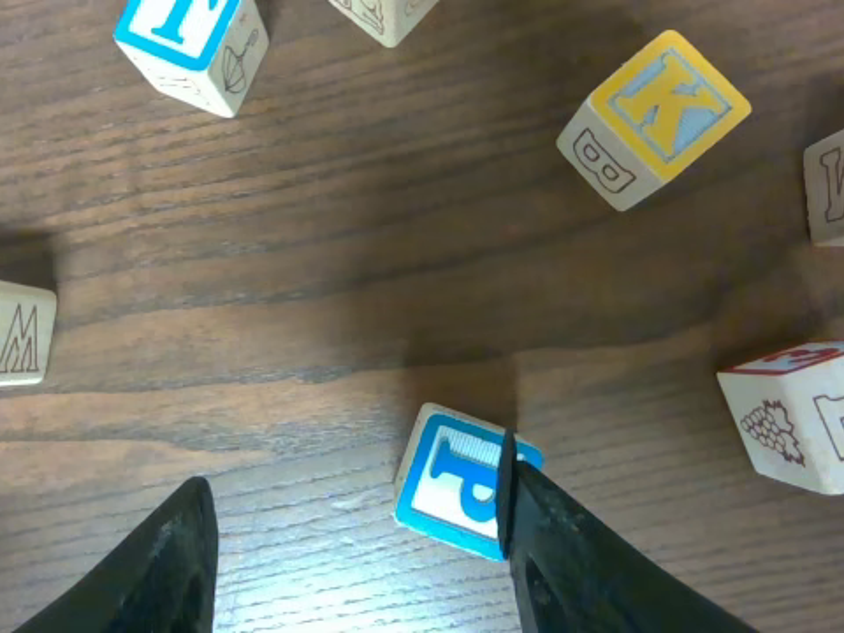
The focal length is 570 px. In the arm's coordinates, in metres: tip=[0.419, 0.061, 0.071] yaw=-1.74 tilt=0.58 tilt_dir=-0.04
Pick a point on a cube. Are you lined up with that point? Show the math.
Cube: pixel (451, 459)
Spot straight below the gripper: (367, 466)
Offset right in the picture ≈ 0.021 m
Offset up in the picture ≈ 0.006 m
Picture right, in the arm's axes = (cos(yaw), sin(yaw)) = (cos(-1.74), sin(-1.74)) = (-0.168, -0.986)
Picture up, in the arm's axes = (-sin(yaw), cos(yaw)) = (0.986, -0.168)
Move = offset right · picture right + offset up · picture up = 0.021 · (-0.168, -0.986) + 0.006 · (0.986, -0.168) = (0.002, -0.022) m
New position = tip + move = (0.419, 0.061) + (0.002, -0.022) = (0.421, 0.039) m
Length of the move = √(0.002² + (-0.022)²) = 0.022 m
Lined up (within 0.02 m)? 0.022 ≥ 0.02, so no
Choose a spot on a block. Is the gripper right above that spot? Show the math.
Block: pixel (662, 111)
Spot straight below the gripper: (367, 466)
Offset right in the picture ≈ 0.076 m
Offset up in the picture ≈ 0.092 m
Picture right, in the arm's axes = (cos(yaw), sin(yaw)) = (cos(-1.74), sin(-1.74)) = (-0.168, -0.986)
Picture up, in the arm's axes = (-sin(yaw), cos(yaw)) = (0.986, -0.168)
Move = offset right · picture right + offset up · picture up = 0.076 · (-0.168, -0.986) + 0.092 · (0.986, -0.168) = (0.078, -0.090) m
New position = tip + move = (0.419, 0.061) + (0.078, -0.090) = (0.497, -0.029) m
Length of the move = √(0.078² + (-0.090)²) = 0.119 m
Lined up (within 0.02 m)? 0.119 ≥ 0.02, so no
